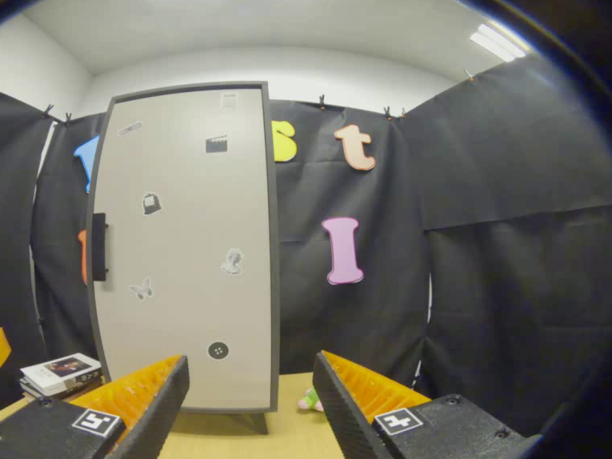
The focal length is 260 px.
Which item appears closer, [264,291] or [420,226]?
[264,291]

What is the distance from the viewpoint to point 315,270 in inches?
41.17

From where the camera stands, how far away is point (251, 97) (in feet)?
1.649

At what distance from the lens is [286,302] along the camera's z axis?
1007mm

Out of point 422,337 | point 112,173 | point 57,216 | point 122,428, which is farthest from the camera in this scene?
point 422,337

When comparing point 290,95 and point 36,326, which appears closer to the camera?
point 36,326

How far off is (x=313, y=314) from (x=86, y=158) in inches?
51.89

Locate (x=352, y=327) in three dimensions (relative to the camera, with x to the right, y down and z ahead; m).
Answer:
(0.221, 0.473, 1.044)

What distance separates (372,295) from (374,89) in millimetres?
1503

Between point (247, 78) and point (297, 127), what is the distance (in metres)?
0.693

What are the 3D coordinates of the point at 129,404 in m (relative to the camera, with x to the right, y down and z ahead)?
(-0.068, 0.081, 0.062)

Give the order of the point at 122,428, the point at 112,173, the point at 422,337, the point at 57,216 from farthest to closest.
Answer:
the point at 422,337 > the point at 57,216 > the point at 112,173 > the point at 122,428

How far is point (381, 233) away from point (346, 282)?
292mm

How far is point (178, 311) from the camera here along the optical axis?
0.405 meters

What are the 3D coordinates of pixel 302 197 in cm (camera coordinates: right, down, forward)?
(-1.0, -15.3, 109.7)

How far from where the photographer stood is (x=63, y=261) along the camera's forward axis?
707 millimetres

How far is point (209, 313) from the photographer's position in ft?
1.370

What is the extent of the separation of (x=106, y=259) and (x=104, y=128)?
14.32 inches

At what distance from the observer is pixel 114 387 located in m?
0.070

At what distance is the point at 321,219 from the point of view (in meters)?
1.091

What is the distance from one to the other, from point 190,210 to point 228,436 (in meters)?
0.607

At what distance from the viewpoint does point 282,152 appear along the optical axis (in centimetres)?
113.1

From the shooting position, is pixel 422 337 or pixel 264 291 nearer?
pixel 264 291
